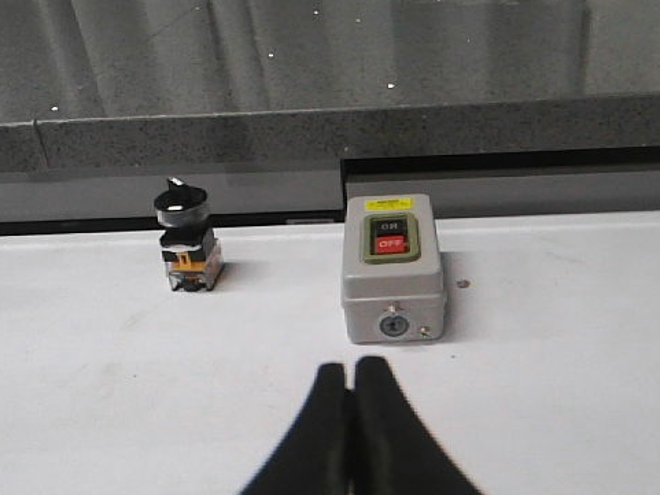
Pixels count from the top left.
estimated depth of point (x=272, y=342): 41.0 cm
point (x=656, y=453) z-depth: 31.1 cm
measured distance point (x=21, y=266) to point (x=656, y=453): 43.7 cm
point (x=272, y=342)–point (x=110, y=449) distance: 10.7 cm
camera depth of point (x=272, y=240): 51.8 cm
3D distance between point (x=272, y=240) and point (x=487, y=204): 16.8 cm
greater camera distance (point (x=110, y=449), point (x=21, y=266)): point (x=21, y=266)
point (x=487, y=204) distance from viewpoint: 51.9 cm
